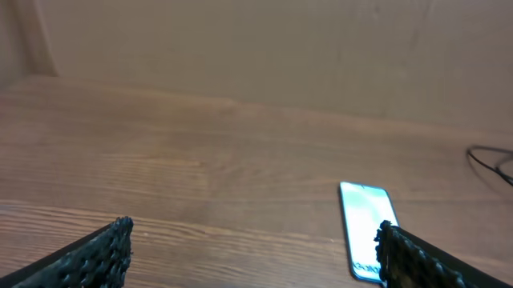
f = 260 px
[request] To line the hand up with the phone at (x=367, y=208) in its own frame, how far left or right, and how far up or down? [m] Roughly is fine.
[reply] 0.16 metres right, 0.18 metres down.
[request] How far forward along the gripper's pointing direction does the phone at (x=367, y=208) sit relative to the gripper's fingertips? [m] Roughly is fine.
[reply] About 0.23 metres.
